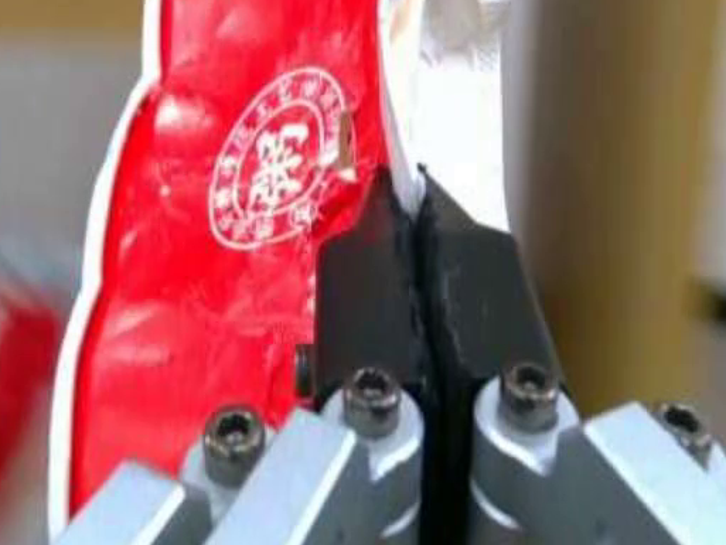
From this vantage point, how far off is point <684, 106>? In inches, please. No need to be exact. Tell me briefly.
The camera sees point <684, 106> at a depth of 13 in.
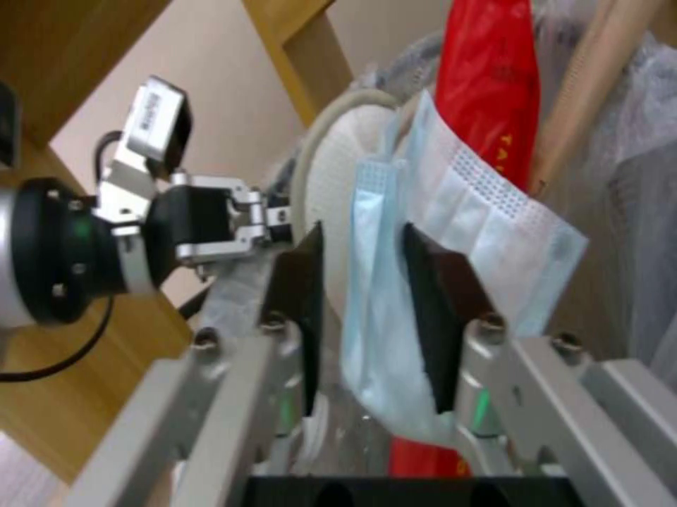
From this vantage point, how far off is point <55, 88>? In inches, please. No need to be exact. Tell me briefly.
The camera sees point <55, 88> at a depth of 24 in.
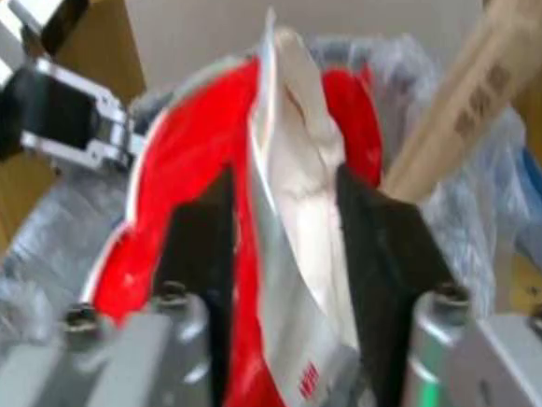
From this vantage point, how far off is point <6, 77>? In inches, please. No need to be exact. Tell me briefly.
The camera sees point <6, 77> at a depth of 8 in.
